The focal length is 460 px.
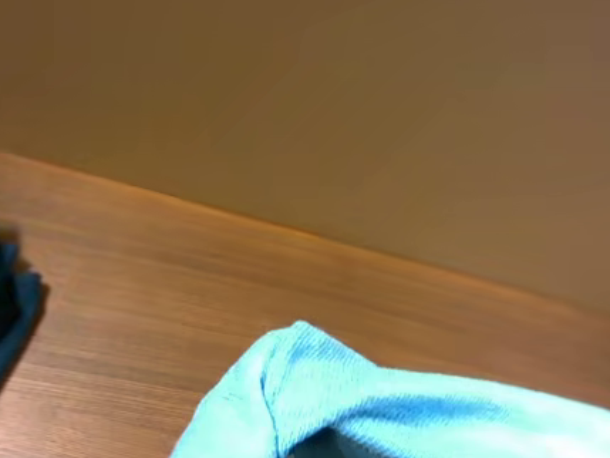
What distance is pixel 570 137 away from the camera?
0.47m

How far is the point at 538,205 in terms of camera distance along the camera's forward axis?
537 mm

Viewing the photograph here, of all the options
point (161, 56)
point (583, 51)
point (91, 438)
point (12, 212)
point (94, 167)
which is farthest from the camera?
point (94, 167)

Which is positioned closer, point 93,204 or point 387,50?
point 387,50

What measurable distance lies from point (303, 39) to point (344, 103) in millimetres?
77

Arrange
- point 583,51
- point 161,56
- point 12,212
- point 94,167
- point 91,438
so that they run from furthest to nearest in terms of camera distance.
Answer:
1. point 94,167
2. point 12,212
3. point 161,56
4. point 583,51
5. point 91,438

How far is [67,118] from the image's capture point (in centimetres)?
51.5

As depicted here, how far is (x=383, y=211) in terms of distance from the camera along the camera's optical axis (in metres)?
0.57

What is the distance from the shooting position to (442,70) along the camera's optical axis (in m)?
0.43

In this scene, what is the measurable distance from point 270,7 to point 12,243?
33.9 cm

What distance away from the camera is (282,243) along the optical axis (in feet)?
1.90

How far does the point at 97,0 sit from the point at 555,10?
40.1cm

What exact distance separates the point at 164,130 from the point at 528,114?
379 mm

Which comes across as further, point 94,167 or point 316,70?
point 94,167

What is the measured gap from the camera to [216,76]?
0.46 meters

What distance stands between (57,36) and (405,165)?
0.39 metres

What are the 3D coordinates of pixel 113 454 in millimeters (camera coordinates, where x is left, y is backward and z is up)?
(159, -370, -187)

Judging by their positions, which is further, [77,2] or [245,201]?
[245,201]

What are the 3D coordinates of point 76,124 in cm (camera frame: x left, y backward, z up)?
(26.7, -51.9, 12.2)

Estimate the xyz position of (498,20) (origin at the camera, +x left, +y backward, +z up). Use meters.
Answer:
(-0.162, -0.398, 0.176)

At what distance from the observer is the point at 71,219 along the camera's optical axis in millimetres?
516

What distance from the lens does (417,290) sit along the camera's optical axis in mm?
591

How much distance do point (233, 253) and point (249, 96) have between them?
185 millimetres
